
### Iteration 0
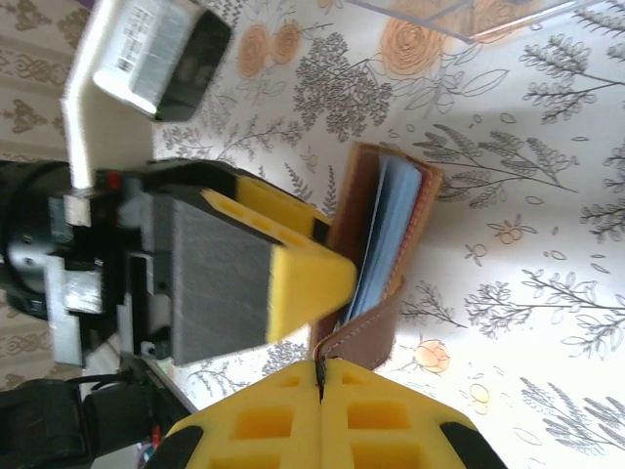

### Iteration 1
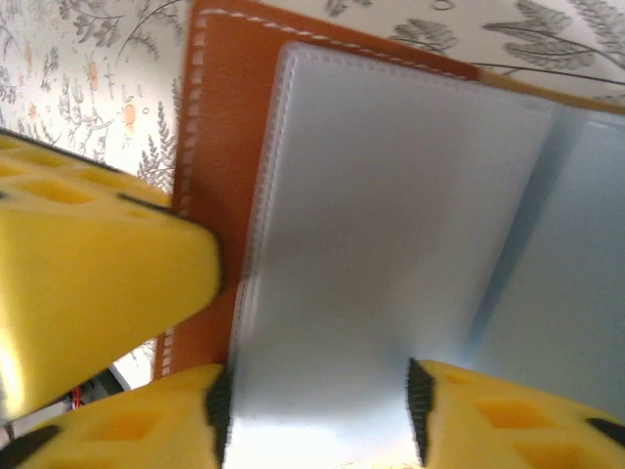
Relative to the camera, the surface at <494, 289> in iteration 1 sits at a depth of 10.1 centimetres.
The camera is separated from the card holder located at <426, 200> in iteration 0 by 13.6 centimetres.
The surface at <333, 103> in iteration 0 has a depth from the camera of 23.4 centimetres.
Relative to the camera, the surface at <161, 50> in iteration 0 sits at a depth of 12.6 centimetres.
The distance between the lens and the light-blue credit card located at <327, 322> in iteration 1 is 8.9 centimetres.
